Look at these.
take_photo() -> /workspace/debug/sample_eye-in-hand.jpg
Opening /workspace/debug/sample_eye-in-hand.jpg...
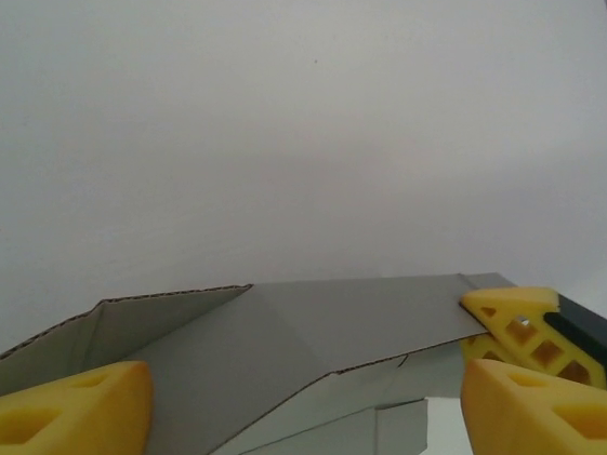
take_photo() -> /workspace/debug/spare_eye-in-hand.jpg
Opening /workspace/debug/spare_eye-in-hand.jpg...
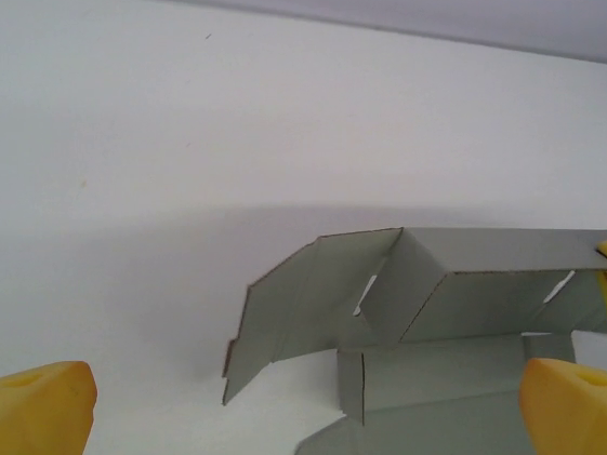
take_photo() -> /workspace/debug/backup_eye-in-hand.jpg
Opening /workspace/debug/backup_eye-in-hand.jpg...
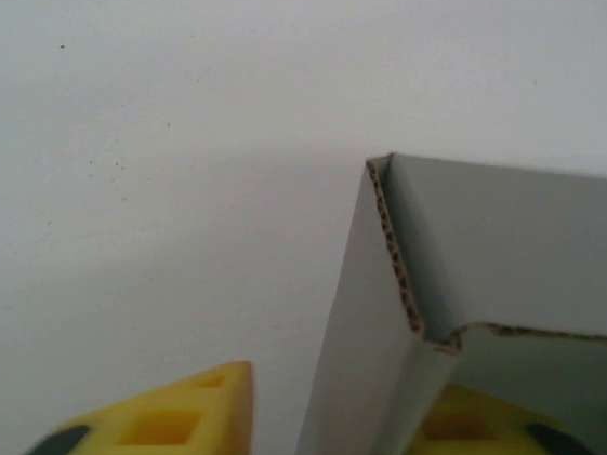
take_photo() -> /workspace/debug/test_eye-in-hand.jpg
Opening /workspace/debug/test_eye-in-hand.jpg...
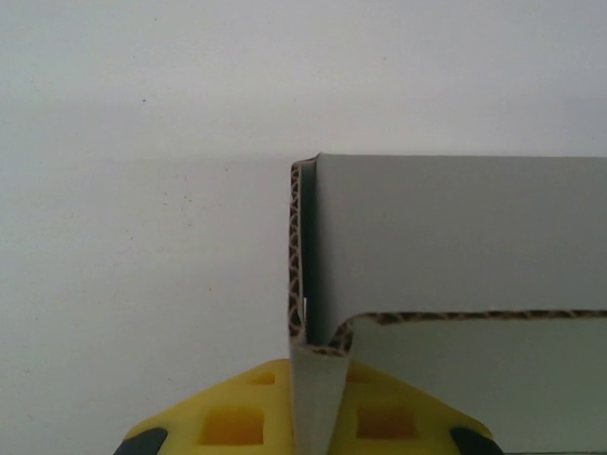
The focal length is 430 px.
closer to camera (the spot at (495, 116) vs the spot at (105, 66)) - the spot at (105, 66)
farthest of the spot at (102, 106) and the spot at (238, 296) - the spot at (102, 106)
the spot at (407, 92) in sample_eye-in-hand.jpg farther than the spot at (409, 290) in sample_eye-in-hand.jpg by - 16 centimeters
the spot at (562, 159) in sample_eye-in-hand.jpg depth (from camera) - 44 centimeters
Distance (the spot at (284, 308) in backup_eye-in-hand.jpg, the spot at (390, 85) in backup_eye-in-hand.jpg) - 12 centimeters
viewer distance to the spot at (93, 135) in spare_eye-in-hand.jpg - 31 centimeters
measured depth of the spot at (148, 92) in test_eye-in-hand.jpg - 24 centimeters
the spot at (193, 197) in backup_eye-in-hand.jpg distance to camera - 16 centimeters
